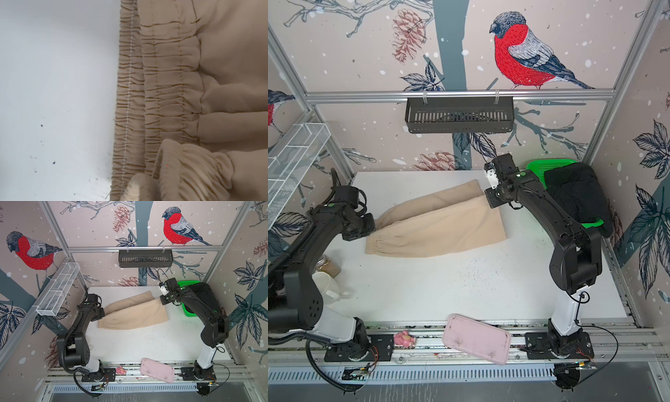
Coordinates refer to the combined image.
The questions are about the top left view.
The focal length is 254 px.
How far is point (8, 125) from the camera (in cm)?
19.6
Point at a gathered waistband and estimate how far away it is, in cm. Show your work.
Location: (177, 104)
Opposite edges: (116, 106), (200, 112)
Size in pixels = √((200 − 116)² + (112 − 106)²) = 84 px
True size ≈ 6.2 cm
Distance = focal length × true size ÷ size in pixels = 254 × 6.2 ÷ 84 = 18.7 cm
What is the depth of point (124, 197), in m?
0.166
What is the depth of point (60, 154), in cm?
20.0
